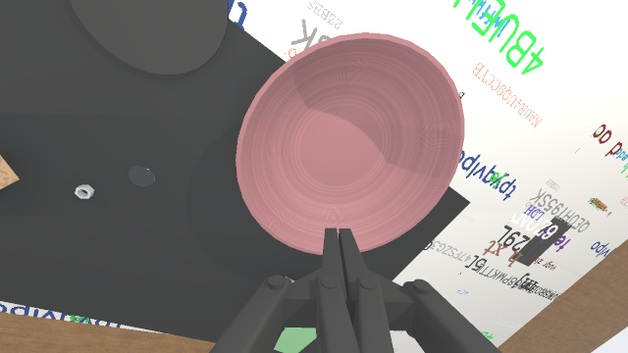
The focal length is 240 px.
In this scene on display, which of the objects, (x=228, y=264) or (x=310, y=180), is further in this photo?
(x=228, y=264)

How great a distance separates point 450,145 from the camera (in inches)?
7.78

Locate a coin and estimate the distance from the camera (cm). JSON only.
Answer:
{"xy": [141, 176], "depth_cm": 19.8}

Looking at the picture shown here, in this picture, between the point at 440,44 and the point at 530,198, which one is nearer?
the point at 440,44

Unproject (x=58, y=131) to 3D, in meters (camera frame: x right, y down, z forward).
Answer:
(-0.184, -0.032, 0.176)

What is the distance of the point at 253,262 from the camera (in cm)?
26.3

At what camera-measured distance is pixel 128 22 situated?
6.03 inches

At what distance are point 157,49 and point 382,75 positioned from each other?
0.513 ft

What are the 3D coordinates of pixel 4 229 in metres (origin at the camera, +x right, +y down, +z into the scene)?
(-0.252, 0.044, 0.199)

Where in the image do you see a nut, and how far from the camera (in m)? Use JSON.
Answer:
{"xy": [83, 194], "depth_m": 0.196}

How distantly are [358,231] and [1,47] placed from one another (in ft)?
0.921

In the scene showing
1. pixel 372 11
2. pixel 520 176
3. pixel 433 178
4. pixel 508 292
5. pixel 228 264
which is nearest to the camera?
pixel 372 11

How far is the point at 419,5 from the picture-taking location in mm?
184

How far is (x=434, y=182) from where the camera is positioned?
215 mm

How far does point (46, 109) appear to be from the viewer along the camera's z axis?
0.169m

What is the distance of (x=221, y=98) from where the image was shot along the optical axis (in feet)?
0.610

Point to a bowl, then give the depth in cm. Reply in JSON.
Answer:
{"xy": [350, 141], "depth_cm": 21.7}

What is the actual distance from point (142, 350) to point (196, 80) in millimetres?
1869

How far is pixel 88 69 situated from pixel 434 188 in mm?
273

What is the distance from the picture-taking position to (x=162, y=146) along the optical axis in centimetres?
19.3
